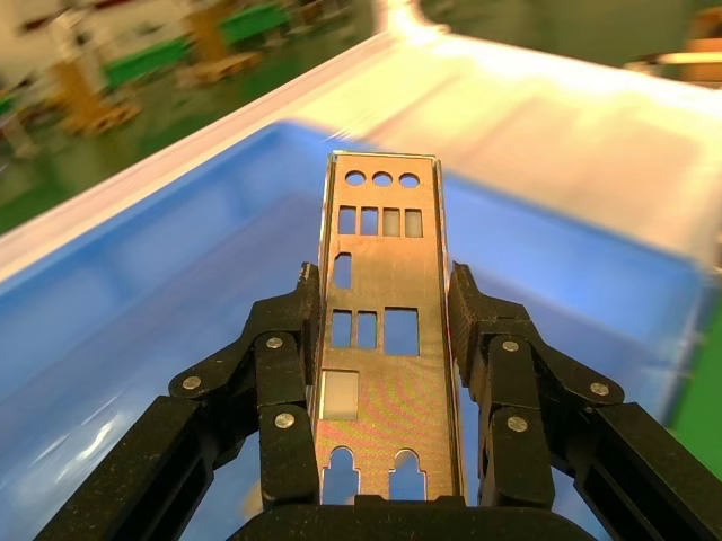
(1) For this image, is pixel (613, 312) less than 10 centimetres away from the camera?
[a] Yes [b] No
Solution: b
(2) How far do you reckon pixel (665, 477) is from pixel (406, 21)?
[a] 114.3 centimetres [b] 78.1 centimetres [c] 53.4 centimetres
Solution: b
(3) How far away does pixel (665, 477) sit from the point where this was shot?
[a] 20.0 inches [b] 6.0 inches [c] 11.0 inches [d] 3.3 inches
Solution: d
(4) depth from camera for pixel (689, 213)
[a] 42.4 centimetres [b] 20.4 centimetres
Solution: a
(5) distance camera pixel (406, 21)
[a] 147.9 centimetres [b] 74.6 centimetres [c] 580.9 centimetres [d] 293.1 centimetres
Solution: b
